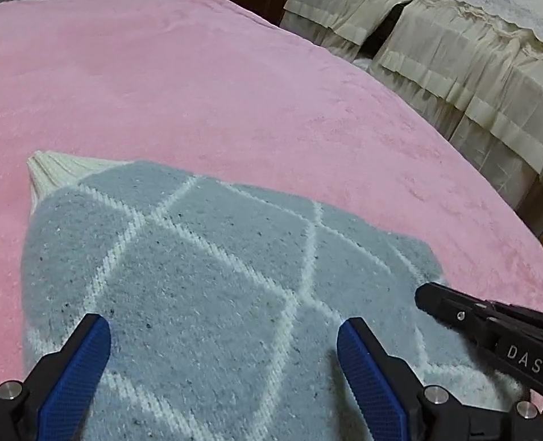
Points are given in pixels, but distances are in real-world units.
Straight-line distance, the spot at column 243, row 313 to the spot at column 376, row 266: 9.0 cm.
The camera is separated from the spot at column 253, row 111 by 39.2 cm.
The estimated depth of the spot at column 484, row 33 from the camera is 84.5 cm.
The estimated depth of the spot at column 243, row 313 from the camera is 12.3 cm.
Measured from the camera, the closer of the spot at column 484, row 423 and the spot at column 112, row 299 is the spot at column 484, row 423.
